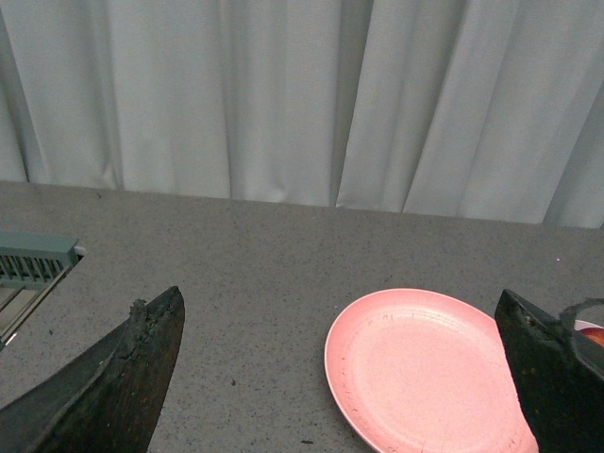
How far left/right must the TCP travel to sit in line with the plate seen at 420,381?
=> 117 millimetres to the right
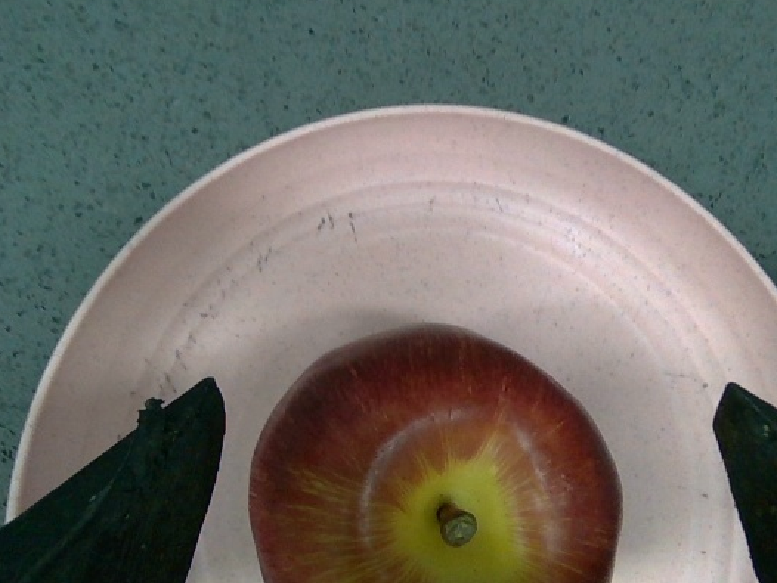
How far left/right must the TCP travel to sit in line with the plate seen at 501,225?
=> 21 millimetres to the right
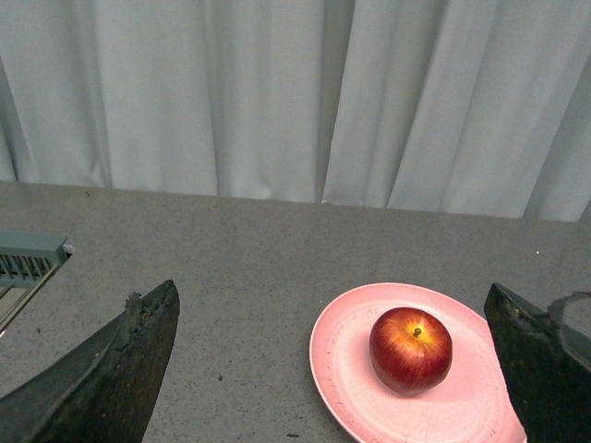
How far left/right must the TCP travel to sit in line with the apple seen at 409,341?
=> 100 millimetres to the right
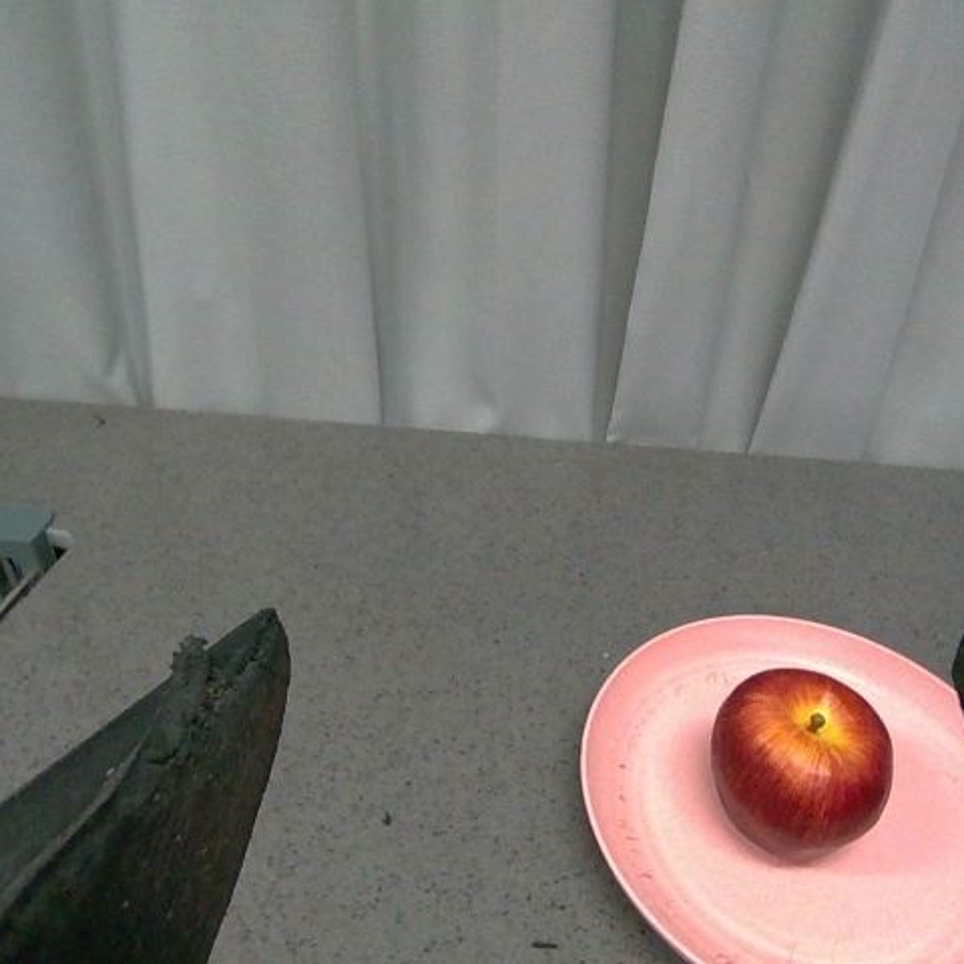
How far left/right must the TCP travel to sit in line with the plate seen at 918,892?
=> 165 millimetres to the right
